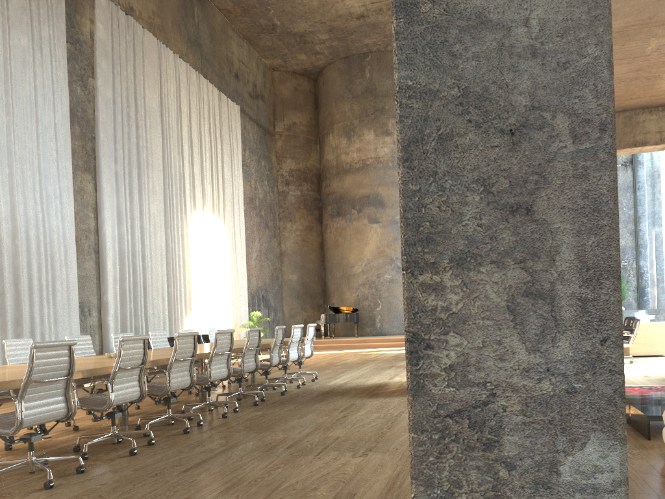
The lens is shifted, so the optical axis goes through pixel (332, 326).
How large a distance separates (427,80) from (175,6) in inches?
711

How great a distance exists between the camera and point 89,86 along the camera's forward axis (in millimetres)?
12623

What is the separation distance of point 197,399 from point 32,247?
497 cm

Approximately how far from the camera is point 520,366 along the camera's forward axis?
121 centimetres

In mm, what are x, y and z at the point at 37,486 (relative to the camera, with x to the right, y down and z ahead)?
(-2075, 1129, 4021)

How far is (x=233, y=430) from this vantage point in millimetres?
5823

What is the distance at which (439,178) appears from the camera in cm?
125

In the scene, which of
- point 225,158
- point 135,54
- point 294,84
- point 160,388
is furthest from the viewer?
point 294,84

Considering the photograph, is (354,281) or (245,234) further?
(354,281)

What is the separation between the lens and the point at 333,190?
2364 centimetres

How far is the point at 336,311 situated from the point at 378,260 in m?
2.66

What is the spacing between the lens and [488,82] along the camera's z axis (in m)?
1.22

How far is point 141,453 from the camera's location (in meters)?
4.93

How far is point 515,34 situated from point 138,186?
1412 cm

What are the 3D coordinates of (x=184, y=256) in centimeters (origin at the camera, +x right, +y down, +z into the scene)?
(-413, -196, 1594)

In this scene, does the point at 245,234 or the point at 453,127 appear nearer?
the point at 453,127

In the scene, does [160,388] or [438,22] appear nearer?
[438,22]

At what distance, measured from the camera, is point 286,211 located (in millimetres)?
24034

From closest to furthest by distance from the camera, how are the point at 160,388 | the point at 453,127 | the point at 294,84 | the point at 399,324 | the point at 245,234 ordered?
the point at 453,127
the point at 160,388
the point at 245,234
the point at 399,324
the point at 294,84

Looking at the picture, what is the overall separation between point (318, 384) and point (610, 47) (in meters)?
8.66

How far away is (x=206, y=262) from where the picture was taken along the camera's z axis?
56.6ft

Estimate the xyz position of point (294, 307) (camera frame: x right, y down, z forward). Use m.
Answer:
(-1.61, -0.83, 24.14)

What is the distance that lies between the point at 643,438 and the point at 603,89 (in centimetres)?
432
